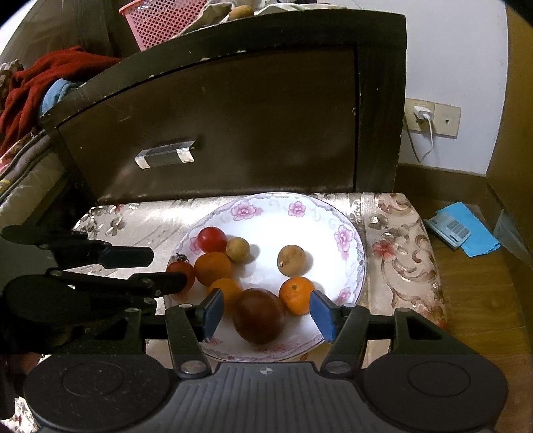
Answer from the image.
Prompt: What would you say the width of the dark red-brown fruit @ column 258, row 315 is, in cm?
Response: 3.9 cm

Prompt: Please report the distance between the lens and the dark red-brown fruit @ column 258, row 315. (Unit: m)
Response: 0.165 m

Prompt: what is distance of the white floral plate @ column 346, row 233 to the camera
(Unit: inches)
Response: 8.5 in

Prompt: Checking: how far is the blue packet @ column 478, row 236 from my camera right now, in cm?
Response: 51.7 cm

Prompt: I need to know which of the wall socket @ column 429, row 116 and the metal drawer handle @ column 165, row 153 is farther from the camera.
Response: the wall socket

